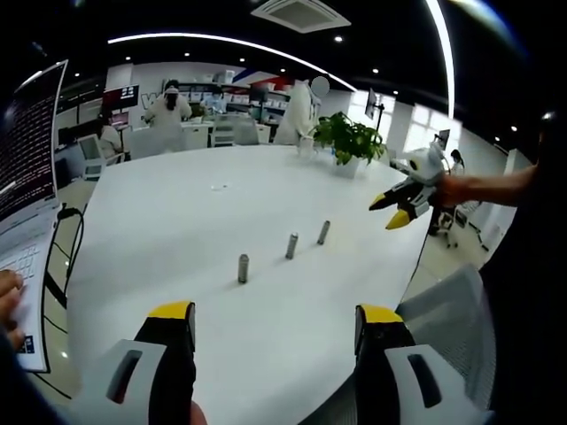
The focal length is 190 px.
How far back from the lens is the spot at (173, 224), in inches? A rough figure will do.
15 inches

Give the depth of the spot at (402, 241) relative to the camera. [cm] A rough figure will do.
49 centimetres

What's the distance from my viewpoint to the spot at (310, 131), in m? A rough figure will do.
1.51 metres

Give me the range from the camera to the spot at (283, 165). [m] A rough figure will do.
0.93 metres

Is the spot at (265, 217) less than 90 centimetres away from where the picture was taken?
yes

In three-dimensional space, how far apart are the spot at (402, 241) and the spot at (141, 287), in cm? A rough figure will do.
66 centimetres

